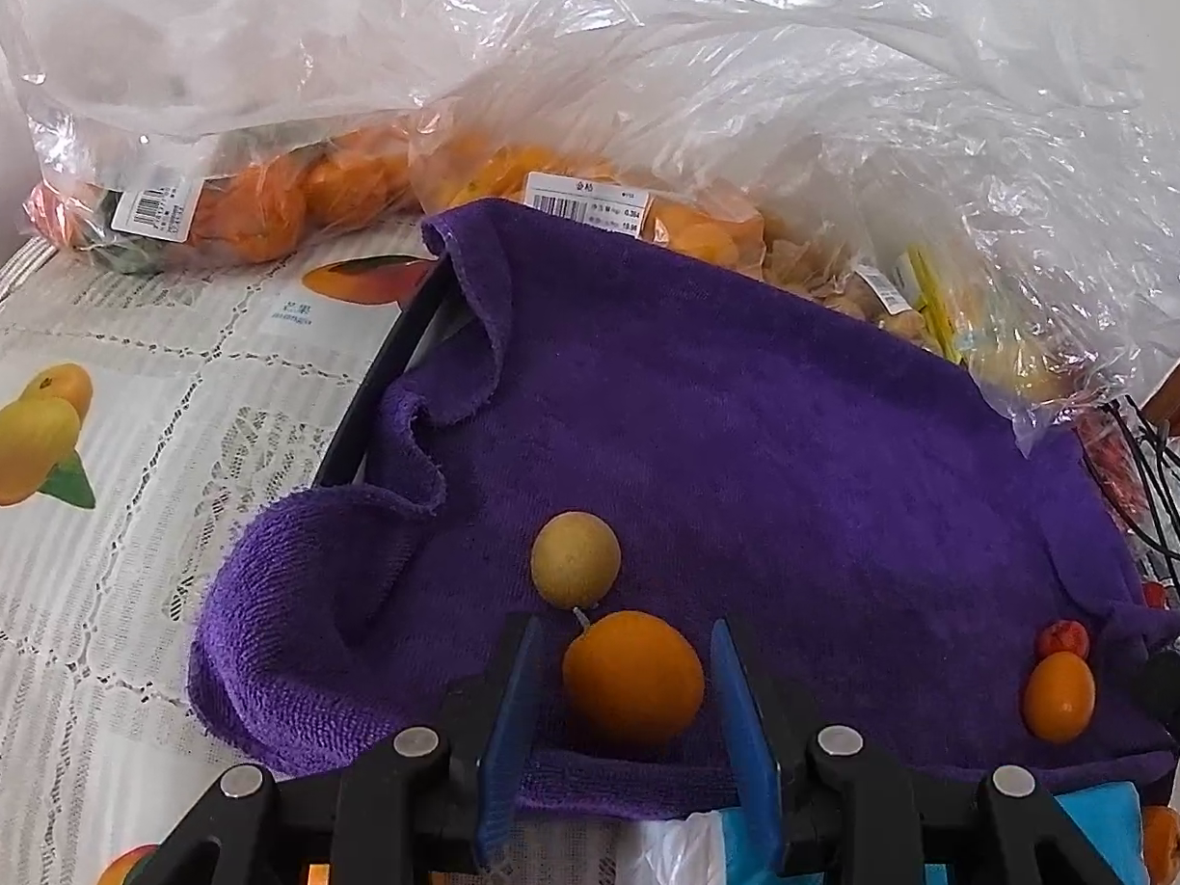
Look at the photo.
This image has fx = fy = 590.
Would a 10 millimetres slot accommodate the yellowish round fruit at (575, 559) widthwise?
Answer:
No
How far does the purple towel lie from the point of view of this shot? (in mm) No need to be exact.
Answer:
Around 223 millimetres
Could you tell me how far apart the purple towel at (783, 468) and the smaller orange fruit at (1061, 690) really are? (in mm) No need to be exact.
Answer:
Around 144 millimetres
